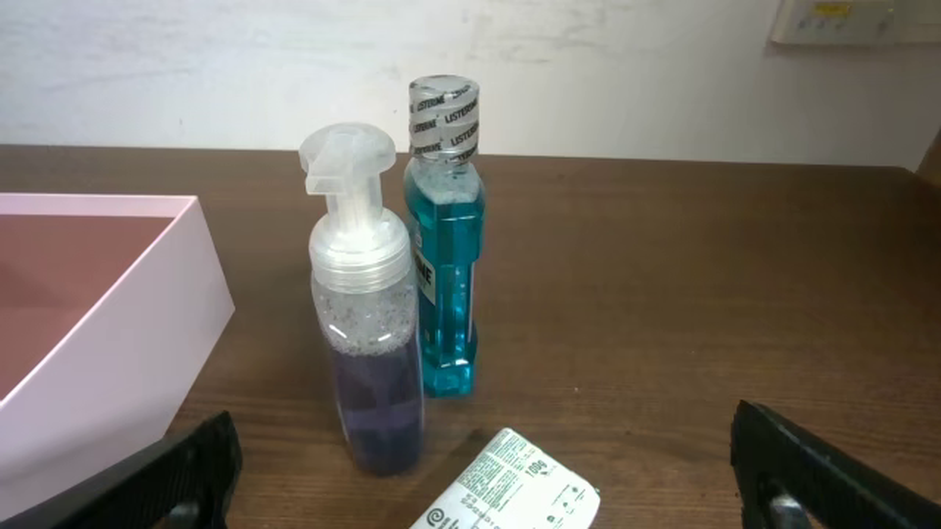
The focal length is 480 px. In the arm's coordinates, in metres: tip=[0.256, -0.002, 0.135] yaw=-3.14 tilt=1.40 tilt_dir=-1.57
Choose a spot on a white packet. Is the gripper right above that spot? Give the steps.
White packet: pixel (515, 491)
Spot straight below the gripper: below the picture
Gap right in the picture ≈ 0.024 m
Gap up in the picture ≈ 0.056 m
Picture right, in the arm's axes = (cos(yaw), sin(yaw)) = (cos(-3.14), sin(-3.14)) = (-1.000, -0.002)
Picture up, in the arm's axes = (-sin(yaw), cos(yaw)) = (0.002, -1.000)
Move = gap right × picture right + gap up × picture up = 0.024 × (-1.000, -0.002) + 0.056 × (0.002, -1.000) = (-0.024, -0.056) m
New position = tip + move = (0.256, -0.002) + (-0.024, -0.056) = (0.232, -0.058) m
Distance to move = √((-0.024)² + (-0.056)²) = 0.061 m
Lined up (within 0.02 m)? 0.061 ≥ 0.02, so no
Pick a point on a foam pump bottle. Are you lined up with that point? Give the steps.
Foam pump bottle: pixel (360, 256)
Spot straight below the gripper: below the picture
Gap right in the picture ≈ -0.040 m
Gap up in the picture ≈ 0.092 m
Picture right, in the arm's axes = (cos(yaw), sin(yaw)) = (cos(-3.14), sin(-3.14)) = (-1.000, -0.002)
Picture up, in the arm's axes = (-sin(yaw), cos(yaw)) = (0.002, -1.000)
Move = gap right × picture right + gap up × picture up = -0.040 × (-1.000, -0.002) + 0.092 × (0.002, -1.000) = (0.040, -0.092) m
New position = tip + move = (0.256, -0.002) + (0.040, -0.092) = (0.296, -0.094) m
Distance to move = √(0.040² + (-0.092)²) = 0.100 m
Lined up (within 0.02 m)? 0.100 ≥ 0.02, so no
